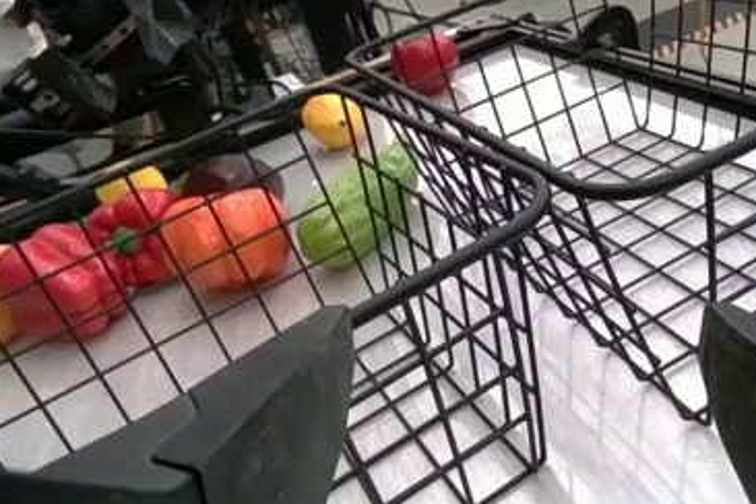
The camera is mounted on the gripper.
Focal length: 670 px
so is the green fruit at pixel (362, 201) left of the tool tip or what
yes
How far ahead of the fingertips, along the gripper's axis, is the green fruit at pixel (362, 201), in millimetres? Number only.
331
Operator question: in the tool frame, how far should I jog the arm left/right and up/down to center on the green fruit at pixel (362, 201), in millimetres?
left: 82 / down: 90
